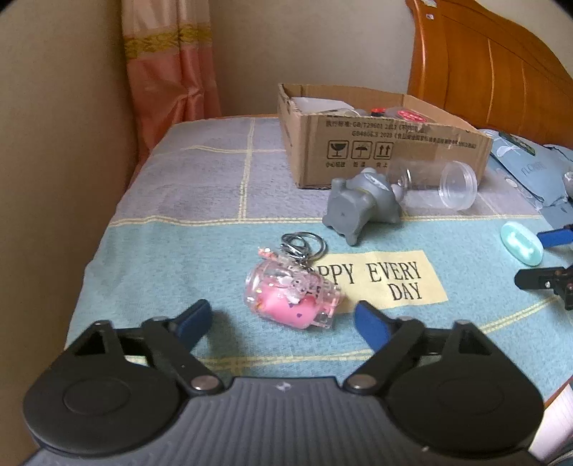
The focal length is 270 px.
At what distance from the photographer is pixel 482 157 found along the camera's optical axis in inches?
9.76

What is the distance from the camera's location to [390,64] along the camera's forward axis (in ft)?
2.633

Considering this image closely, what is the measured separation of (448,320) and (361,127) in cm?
17.7

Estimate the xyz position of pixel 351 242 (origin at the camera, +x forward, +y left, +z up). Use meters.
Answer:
(0.201, -0.052, -0.001)

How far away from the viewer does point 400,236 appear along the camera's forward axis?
214mm

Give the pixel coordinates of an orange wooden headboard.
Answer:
(484,71)

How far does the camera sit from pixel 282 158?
0.316 meters

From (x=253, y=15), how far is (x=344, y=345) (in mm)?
983

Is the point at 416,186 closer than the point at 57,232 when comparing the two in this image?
Yes

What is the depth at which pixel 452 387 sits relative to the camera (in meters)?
0.050

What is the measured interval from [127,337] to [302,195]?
20.4 cm

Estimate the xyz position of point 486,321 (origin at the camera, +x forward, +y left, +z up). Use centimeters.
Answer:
(14.6, -14.8, -5.8)

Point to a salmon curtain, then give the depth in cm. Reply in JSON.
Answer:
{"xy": [168, 71], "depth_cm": 49.9}

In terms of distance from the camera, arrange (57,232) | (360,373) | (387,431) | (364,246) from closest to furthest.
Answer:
(387,431) → (360,373) → (364,246) → (57,232)

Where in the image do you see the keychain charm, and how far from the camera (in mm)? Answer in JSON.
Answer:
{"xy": [290, 293], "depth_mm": 135}

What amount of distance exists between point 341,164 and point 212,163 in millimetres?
150

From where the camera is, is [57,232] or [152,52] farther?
[152,52]

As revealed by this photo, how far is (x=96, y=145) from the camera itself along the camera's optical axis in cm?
44.1

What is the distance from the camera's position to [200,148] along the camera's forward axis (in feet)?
1.083

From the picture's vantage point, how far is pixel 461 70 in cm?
65.3
